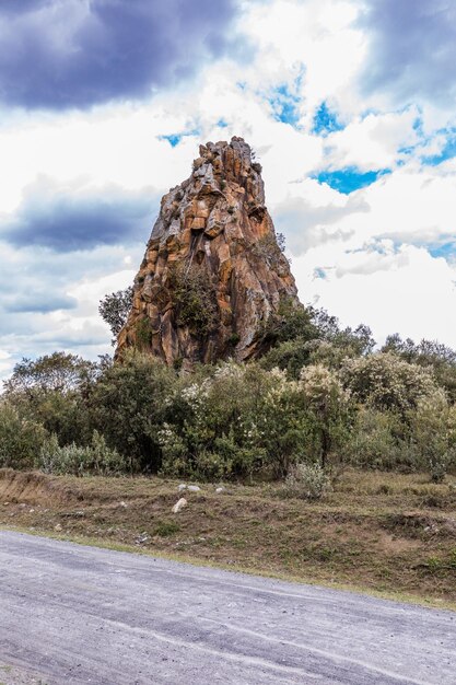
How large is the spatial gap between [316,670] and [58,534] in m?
10.5

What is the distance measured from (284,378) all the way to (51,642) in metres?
15.2

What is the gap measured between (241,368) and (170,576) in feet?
62.5

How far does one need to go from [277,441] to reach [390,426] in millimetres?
9372

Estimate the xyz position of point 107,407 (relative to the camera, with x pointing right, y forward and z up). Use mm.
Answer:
(-5039, 24219, -2726)

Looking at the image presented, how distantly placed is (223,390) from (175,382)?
246 cm

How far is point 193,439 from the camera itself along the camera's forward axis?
21.2m

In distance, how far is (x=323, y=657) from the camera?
620 cm

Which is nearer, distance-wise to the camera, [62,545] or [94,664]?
[94,664]

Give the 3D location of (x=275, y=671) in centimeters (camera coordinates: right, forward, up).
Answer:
(47, 582, -331)

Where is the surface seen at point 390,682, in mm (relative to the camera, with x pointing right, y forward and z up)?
(1564, 5551, -3260)

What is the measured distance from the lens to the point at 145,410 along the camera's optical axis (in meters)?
23.1

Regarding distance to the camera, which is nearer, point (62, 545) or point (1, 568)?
point (1, 568)

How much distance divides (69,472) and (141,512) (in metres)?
8.07

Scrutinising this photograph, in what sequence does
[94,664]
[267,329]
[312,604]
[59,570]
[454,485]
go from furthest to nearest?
[267,329], [454,485], [59,570], [312,604], [94,664]

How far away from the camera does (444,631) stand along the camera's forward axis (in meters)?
7.15

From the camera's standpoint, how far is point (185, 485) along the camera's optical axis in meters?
17.1

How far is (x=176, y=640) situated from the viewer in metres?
6.69

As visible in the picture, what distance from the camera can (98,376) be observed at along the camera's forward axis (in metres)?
26.4

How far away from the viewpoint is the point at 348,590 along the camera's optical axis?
9578 mm

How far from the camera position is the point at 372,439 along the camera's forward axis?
2322 cm

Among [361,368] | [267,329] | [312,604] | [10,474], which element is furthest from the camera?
[267,329]
